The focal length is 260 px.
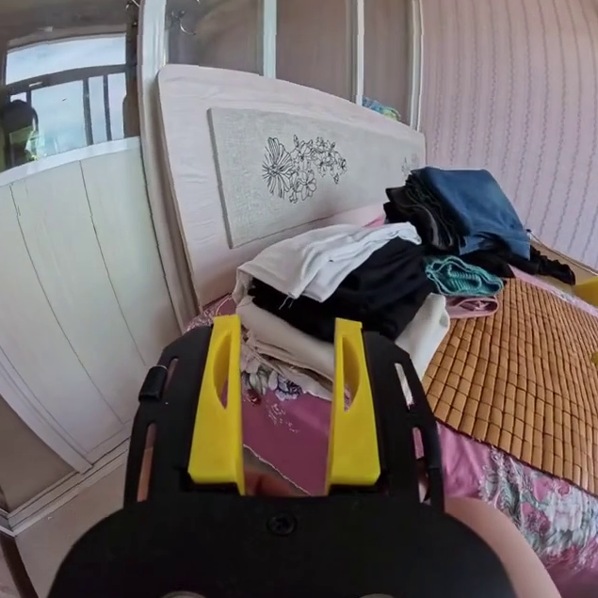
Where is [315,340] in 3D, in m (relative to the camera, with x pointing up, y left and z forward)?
(-0.062, -0.026, 0.395)

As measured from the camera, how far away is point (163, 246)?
2.247ft

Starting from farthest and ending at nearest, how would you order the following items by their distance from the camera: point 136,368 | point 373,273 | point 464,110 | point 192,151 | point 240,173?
1. point 464,110
2. point 136,368
3. point 240,173
4. point 192,151
5. point 373,273

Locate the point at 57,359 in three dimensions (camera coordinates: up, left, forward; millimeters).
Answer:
(-153, 656, 529)

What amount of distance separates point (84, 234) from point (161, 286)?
0.923 ft

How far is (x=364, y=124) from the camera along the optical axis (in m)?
0.99

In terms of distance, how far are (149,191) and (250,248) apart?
317mm

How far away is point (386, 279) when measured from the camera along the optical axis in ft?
1.31

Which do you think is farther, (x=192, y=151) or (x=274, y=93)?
(x=274, y=93)

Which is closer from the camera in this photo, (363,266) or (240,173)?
(363,266)

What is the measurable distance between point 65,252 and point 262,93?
0.65 m

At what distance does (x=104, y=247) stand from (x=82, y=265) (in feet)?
0.24

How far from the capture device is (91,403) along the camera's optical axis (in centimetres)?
64.6

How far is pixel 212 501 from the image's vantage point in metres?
0.05

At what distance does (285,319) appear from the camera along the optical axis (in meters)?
0.41

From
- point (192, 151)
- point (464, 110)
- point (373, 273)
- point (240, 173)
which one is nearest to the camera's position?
point (373, 273)

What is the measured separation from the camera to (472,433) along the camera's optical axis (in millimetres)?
352

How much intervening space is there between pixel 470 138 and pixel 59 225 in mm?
2248

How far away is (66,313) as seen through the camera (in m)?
0.53

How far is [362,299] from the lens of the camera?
0.35 metres

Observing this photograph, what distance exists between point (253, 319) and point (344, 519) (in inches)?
16.43

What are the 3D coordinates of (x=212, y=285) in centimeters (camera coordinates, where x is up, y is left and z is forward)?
(3.6, 22.6, 67.3)

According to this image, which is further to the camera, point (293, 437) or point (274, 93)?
point (274, 93)
